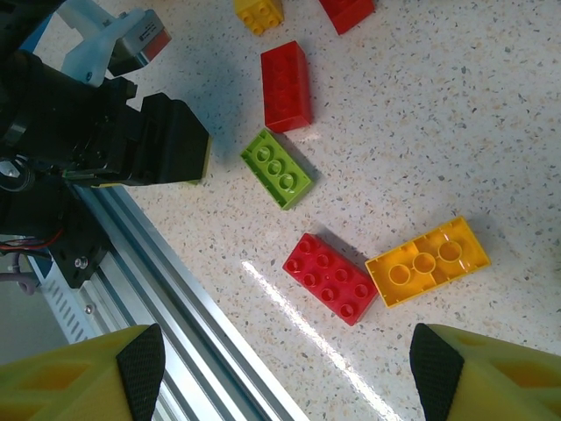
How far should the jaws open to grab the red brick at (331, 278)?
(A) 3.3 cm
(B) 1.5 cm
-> A
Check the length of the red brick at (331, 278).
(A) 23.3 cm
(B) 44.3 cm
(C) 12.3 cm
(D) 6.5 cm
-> D
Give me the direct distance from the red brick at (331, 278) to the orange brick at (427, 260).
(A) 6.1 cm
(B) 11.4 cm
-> A
